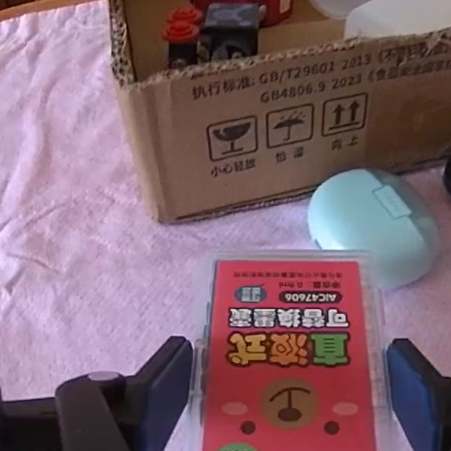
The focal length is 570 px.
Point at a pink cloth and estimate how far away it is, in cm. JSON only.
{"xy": [4, 254], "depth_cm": 23.6}
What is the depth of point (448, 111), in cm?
25.6
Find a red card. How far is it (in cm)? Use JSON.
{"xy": [286, 393], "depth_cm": 14.3}
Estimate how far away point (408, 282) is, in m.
0.23
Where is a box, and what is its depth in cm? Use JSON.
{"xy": [257, 129], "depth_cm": 22.7}
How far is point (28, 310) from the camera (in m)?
0.22
